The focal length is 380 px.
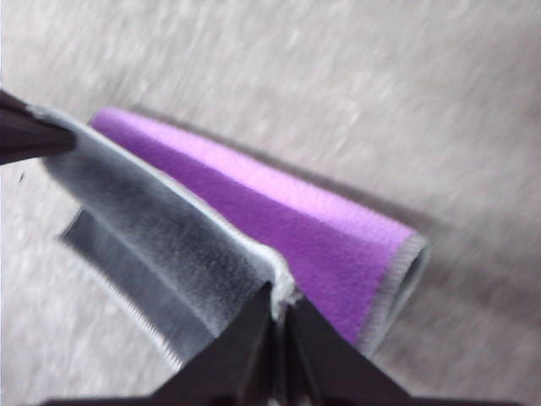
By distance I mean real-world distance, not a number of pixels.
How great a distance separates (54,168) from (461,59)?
213 millimetres

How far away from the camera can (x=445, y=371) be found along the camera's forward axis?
130 millimetres

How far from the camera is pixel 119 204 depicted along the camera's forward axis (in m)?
0.209

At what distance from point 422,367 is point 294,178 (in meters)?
0.094

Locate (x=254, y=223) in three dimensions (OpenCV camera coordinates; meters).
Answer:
(-0.011, 0.010, 0.176)

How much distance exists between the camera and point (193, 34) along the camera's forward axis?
26.1cm

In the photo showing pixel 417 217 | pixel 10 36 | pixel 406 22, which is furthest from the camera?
pixel 10 36

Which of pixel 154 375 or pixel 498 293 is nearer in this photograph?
pixel 498 293

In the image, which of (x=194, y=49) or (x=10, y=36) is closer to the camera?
(x=194, y=49)

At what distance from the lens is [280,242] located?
16.5 cm

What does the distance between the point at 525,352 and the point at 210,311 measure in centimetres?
12.4

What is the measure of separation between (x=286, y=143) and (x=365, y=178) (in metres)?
0.048

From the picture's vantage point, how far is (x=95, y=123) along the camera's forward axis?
265 millimetres

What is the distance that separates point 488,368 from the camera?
0.123m

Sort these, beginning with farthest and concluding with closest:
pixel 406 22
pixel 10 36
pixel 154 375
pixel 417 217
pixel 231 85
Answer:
pixel 10 36, pixel 231 85, pixel 154 375, pixel 406 22, pixel 417 217

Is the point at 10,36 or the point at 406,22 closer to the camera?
the point at 406,22

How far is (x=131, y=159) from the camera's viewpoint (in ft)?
0.635

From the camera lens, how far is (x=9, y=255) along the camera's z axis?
1.121 feet

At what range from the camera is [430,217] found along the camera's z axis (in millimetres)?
144

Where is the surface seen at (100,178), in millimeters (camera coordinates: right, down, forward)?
(-97, -13, 209)

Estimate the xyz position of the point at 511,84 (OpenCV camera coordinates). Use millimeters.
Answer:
(85, -43, 140)

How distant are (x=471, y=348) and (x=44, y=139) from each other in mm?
200

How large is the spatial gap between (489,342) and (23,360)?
0.315m
